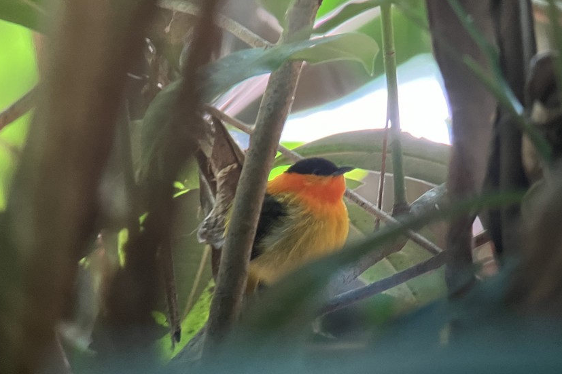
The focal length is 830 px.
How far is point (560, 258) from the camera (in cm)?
26.5
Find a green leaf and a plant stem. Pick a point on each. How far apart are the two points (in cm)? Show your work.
Green leaf: pixel (243, 71), depth ≈ 34.3 cm
Plant stem: pixel (263, 164), depth ≈ 39.9 cm
Gap across the image ≈ 3.5 cm
Depth gap = 39.9 - 34.3 = 5.6 cm
Straight-line distance = √(gap across the image² + depth gap²) = √(3.5² + 5.6²) = 6.6 cm
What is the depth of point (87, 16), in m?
0.259
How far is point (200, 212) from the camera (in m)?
0.474
